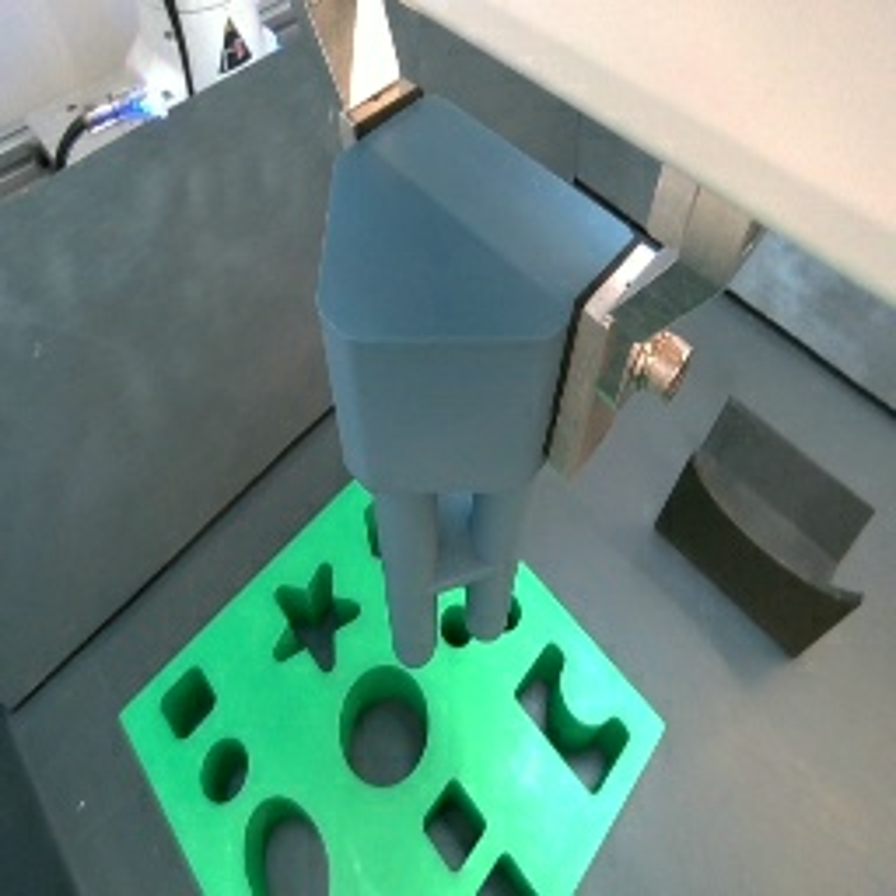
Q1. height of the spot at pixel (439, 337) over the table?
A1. It's 30 centimeters up.

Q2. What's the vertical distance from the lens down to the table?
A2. The camera is at 38 centimeters.

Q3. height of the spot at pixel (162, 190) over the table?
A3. It's 15 centimeters up.

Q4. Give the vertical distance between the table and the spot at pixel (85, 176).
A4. It's 17 centimeters up.

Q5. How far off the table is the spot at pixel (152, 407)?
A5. Its height is 8 centimeters.

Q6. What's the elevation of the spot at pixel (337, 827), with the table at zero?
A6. It's 5 centimeters up.

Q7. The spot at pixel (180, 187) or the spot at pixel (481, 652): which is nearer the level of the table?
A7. The spot at pixel (481, 652) is lower.

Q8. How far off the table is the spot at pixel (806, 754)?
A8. It's 0 centimeters up.

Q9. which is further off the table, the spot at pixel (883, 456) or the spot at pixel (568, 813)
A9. The spot at pixel (568, 813) is higher.

